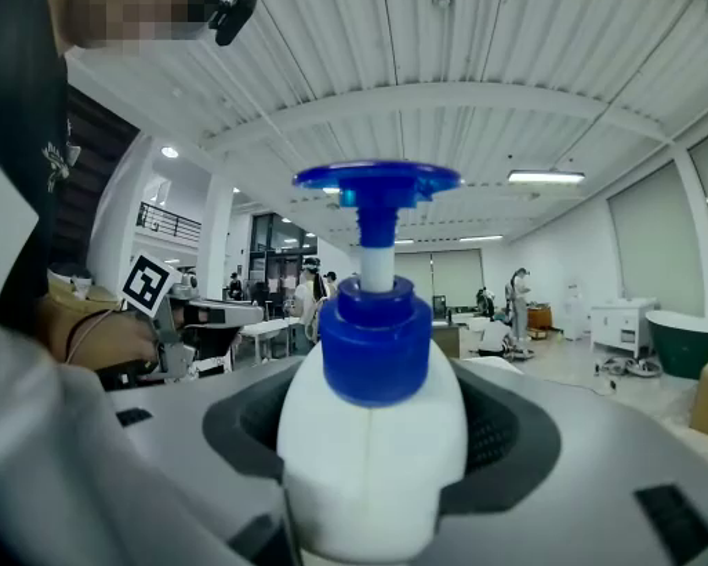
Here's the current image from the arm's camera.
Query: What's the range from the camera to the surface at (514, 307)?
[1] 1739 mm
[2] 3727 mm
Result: [2]
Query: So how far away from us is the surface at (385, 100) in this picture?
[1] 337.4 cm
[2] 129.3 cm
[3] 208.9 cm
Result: [2]
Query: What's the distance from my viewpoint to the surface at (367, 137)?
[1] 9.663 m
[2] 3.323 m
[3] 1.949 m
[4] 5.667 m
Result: [3]
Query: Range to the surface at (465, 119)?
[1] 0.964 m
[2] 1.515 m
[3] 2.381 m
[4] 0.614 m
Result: [2]
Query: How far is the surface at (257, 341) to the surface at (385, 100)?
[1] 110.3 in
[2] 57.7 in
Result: [1]
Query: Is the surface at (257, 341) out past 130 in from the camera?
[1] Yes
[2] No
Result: [2]
